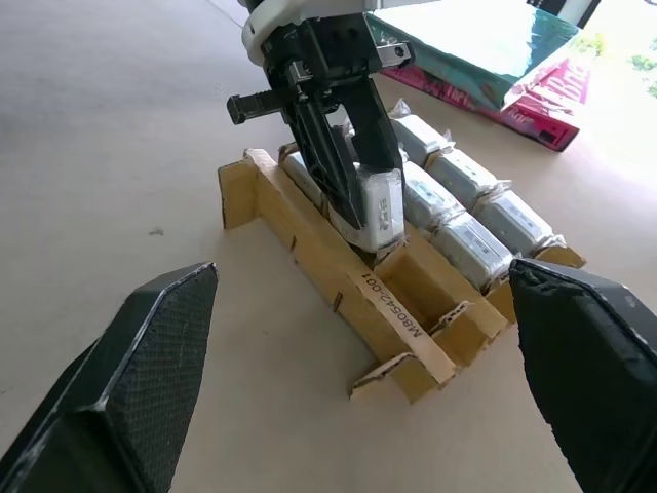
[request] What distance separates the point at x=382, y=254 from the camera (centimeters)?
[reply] 22.5 cm
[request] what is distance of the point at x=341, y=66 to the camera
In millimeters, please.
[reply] 191 mm
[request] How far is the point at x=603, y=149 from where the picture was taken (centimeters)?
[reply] 44.3 cm
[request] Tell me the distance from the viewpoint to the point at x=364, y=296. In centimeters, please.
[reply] 21.6 cm
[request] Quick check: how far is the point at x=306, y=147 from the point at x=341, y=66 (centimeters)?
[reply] 4.3 cm
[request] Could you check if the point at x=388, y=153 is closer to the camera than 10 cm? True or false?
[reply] False
